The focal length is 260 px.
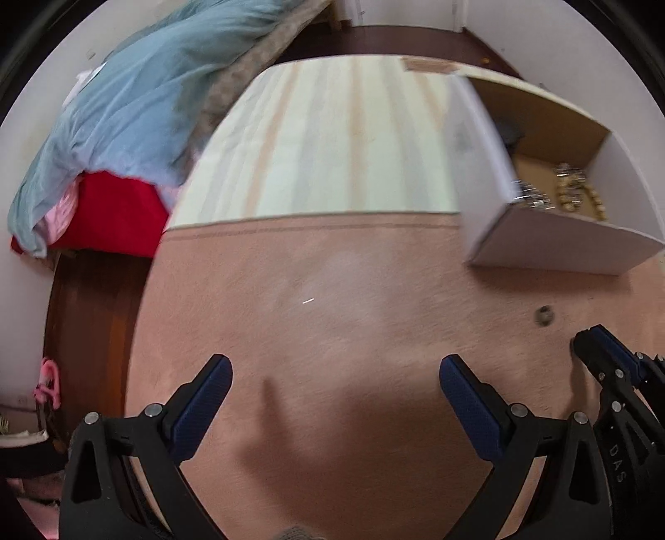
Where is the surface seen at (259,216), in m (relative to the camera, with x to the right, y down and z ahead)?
(-0.056, -0.049, 0.182)

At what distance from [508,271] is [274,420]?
176 millimetres

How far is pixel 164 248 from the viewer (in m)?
0.191

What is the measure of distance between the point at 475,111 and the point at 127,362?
103.8 cm

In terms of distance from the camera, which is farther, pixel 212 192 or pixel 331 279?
pixel 212 192

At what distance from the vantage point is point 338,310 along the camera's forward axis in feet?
0.496

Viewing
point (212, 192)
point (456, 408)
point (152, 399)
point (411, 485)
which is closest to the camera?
point (456, 408)

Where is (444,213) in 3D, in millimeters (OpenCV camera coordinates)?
(76, -47, 160)

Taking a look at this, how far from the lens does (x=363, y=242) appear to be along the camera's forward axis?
0.533ft

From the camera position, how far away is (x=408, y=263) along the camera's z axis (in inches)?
6.05

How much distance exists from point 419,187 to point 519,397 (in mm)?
159

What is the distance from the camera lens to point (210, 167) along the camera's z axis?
21.4 centimetres

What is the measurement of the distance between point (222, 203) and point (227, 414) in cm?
16.4

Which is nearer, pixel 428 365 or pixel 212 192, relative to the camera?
pixel 428 365

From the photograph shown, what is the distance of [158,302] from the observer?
175 millimetres

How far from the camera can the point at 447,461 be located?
11.1 cm

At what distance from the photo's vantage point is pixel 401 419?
0.125 meters

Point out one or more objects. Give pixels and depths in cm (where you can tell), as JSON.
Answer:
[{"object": "box", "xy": [553, 245]}, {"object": "pink cloth", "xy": [333, 312], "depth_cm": 15.1}, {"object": "blue blanket", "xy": [137, 104]}, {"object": "striped pale cloth", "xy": [333, 137], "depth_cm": 19.9}]
